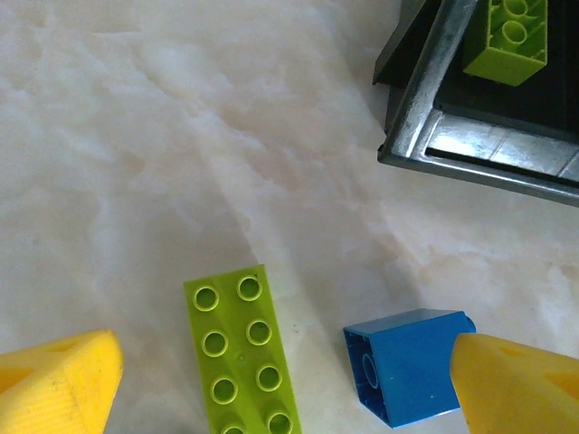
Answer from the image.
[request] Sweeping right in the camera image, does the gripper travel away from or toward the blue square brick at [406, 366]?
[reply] toward
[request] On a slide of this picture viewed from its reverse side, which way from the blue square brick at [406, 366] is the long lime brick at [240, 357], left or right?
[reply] right
